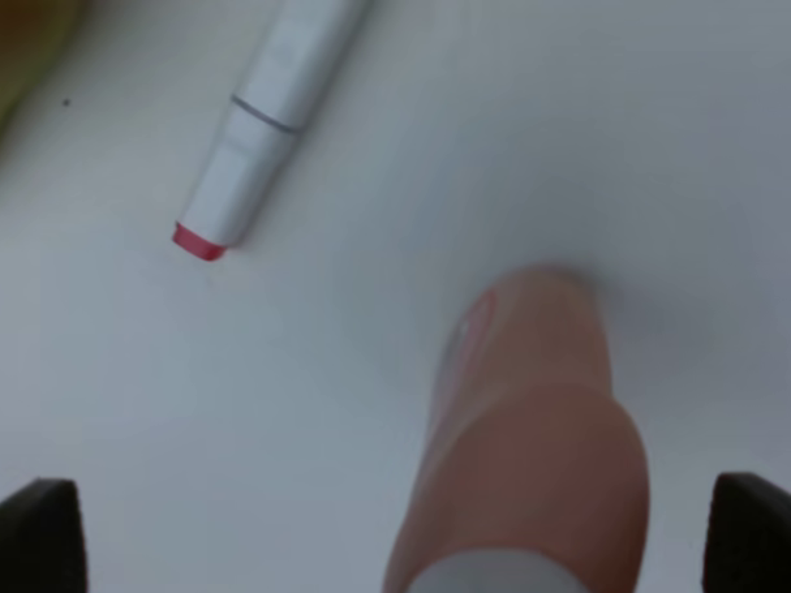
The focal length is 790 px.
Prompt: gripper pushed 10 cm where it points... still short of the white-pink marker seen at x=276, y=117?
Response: no

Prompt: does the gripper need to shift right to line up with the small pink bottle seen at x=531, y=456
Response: yes

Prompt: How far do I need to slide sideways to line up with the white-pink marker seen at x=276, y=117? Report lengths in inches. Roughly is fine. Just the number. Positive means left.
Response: +1

